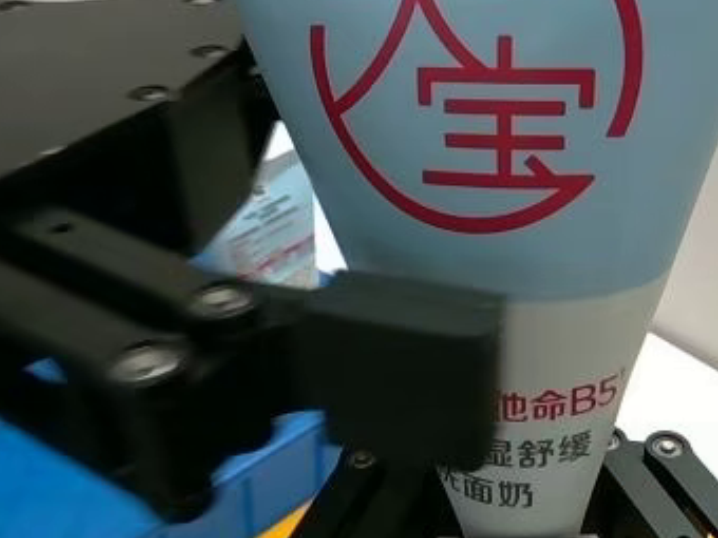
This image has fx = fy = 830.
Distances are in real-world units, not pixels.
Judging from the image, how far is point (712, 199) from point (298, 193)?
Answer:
283 millimeters.
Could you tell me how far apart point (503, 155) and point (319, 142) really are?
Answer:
25 millimeters.
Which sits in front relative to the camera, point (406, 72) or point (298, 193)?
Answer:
Point (406, 72).
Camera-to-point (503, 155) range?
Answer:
99 millimeters.
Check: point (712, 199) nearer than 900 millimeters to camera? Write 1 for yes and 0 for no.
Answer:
1
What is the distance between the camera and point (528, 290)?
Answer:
108 millimeters.
